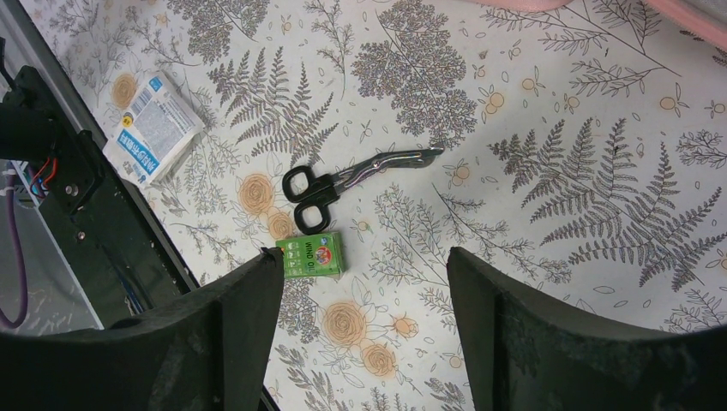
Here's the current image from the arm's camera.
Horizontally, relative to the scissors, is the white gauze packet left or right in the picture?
left
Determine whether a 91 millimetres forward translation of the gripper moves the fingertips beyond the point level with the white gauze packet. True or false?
false
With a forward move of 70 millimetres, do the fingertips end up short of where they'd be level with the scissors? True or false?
true
